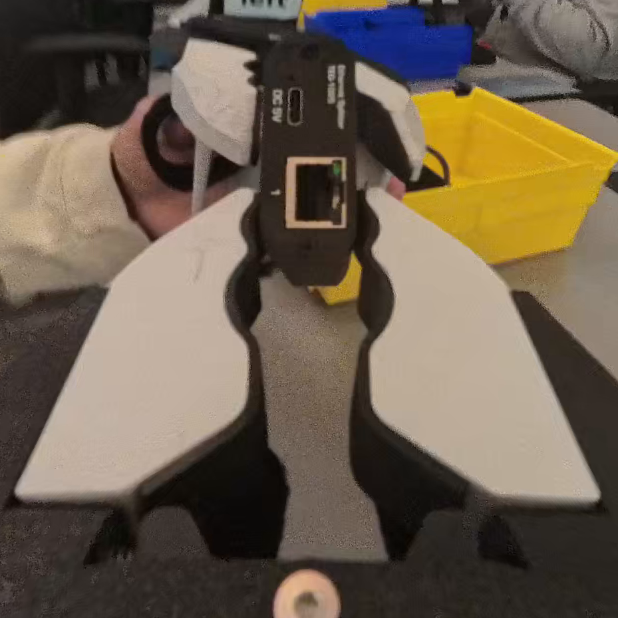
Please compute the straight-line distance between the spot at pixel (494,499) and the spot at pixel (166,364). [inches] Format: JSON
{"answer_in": 1.9}
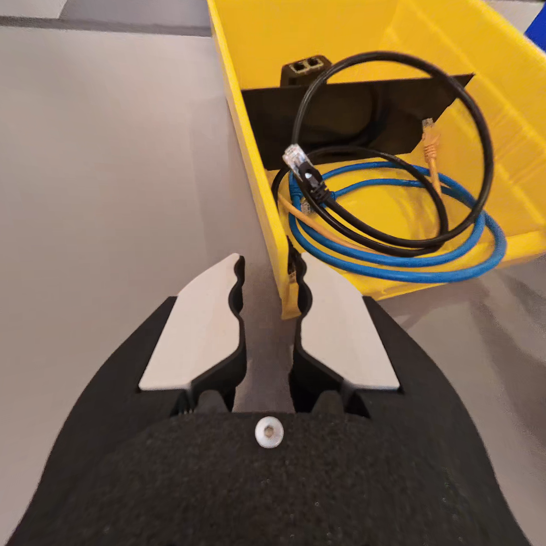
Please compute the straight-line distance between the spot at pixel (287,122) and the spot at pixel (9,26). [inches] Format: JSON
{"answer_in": 16.2}
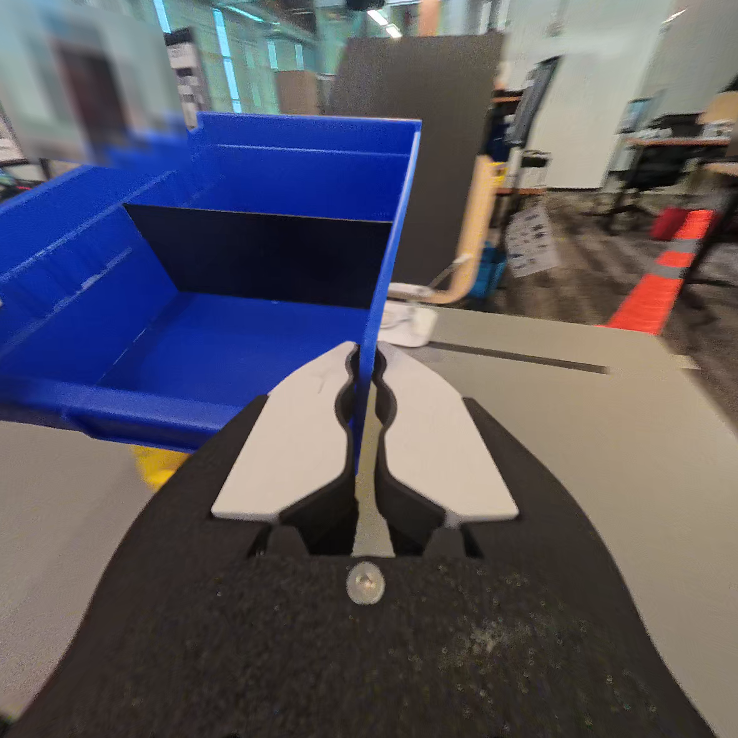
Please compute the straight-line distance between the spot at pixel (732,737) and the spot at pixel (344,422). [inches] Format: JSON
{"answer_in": 15.1}
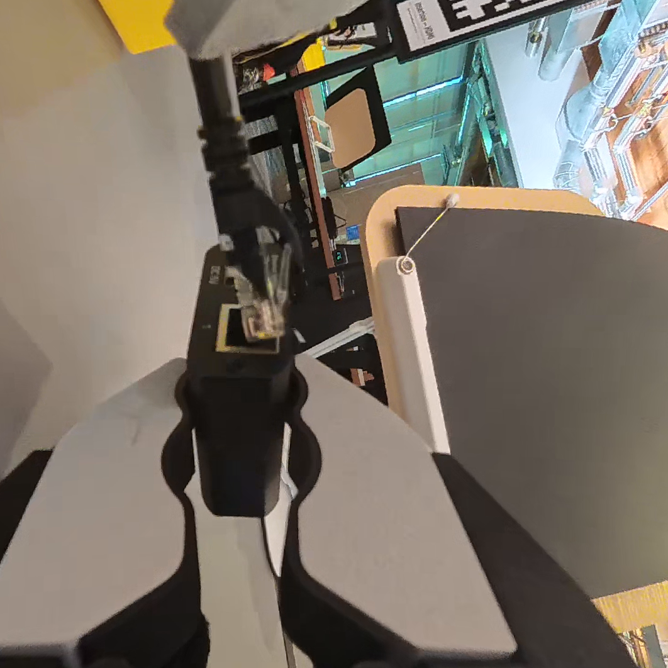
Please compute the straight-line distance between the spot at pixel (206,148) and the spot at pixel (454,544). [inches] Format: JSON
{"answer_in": 2.9}
